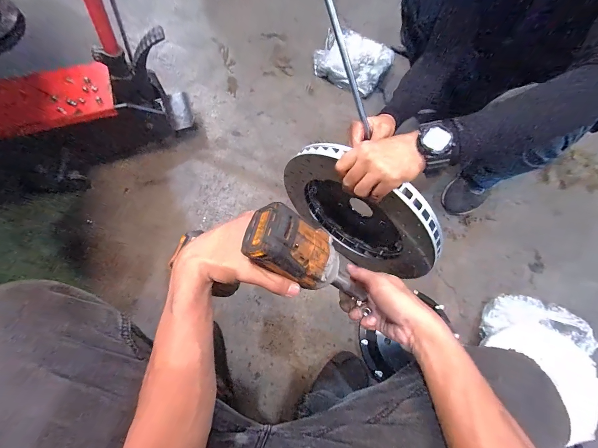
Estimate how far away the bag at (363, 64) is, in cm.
97.7
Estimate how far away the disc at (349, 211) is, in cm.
56.4
